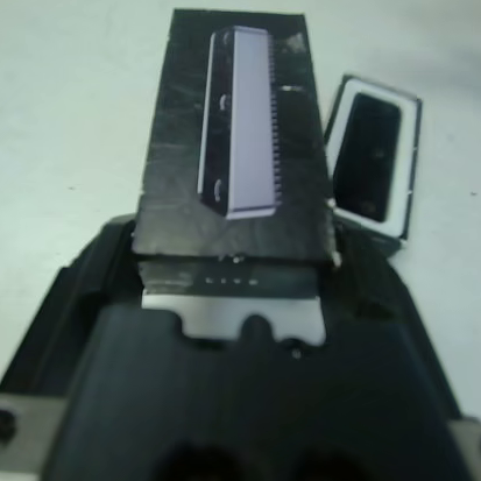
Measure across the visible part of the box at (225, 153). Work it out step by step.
Physical span ≈ 5.3 cm
Edge pixels: (148, 150), (324, 157)
Span in the image = √((324 − 148)² + (157 − 150)²) = 176 px
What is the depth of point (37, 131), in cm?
18.2
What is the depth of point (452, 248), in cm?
17.9
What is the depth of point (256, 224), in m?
0.09
